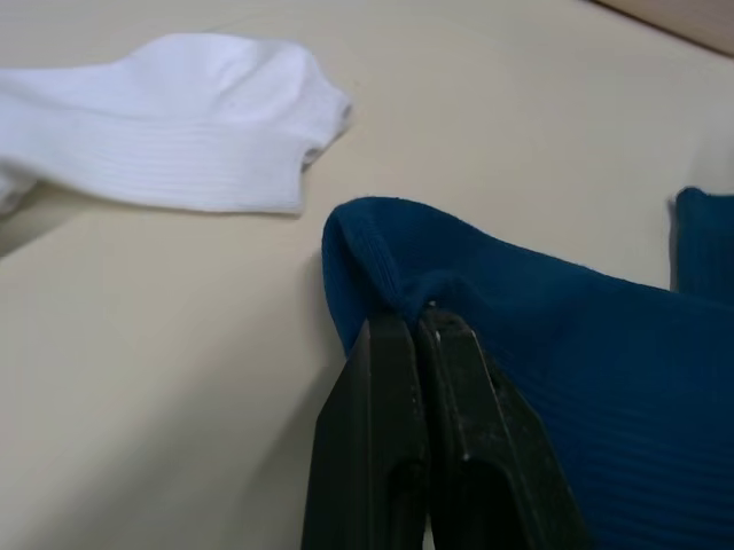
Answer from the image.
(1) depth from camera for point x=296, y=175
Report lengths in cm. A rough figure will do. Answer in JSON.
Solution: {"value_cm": 14}
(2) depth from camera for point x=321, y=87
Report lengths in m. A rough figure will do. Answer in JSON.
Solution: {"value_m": 0.17}
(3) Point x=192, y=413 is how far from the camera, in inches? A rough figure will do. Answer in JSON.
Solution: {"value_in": 4}
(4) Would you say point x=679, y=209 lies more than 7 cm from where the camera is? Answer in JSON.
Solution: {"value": true}
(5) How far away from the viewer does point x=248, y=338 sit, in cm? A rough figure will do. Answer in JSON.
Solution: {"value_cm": 11}
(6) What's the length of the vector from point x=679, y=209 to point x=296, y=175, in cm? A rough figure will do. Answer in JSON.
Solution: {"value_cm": 15}
